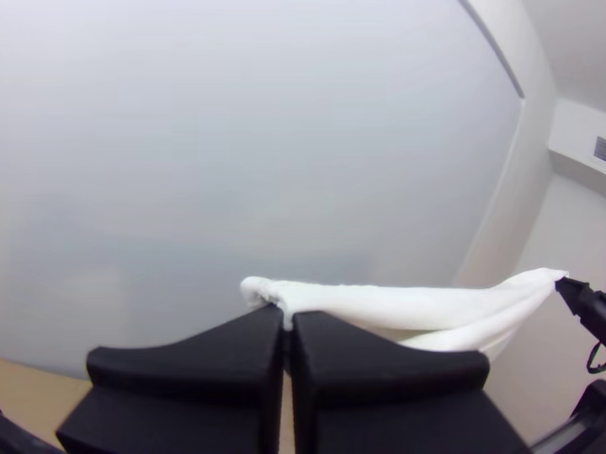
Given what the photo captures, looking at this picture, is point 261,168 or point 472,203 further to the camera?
point 472,203

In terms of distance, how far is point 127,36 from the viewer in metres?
0.300

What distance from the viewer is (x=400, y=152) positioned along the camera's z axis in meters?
0.638

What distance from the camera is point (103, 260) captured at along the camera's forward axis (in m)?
0.419

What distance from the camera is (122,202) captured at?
1.327ft

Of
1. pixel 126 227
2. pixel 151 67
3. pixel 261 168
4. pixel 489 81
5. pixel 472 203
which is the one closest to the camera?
pixel 151 67

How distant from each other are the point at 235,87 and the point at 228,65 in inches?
1.59

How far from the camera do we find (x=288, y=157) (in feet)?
1.693

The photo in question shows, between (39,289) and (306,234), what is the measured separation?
21.93 inches

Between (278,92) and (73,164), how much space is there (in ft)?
1.175

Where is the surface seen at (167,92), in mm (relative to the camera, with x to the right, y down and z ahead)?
(-203, -207, 375)

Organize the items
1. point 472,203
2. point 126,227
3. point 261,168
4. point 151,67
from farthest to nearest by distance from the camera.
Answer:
1. point 472,203
2. point 261,168
3. point 126,227
4. point 151,67

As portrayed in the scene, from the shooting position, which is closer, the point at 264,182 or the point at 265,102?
the point at 265,102

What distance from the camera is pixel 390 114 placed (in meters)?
0.583

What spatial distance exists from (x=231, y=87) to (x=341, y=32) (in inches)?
9.40

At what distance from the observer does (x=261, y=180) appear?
1.674 feet

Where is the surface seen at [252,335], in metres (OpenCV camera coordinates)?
(-0.012, 0.026, 0.065)

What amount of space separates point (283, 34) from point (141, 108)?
0.261m

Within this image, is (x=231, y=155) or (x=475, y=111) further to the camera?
(x=475, y=111)

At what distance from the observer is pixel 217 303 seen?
0.566 m

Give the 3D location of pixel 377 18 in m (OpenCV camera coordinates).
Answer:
(0.159, -0.426, 0.469)

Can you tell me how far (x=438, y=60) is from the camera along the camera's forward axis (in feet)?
1.920

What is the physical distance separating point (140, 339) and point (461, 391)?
62.7cm
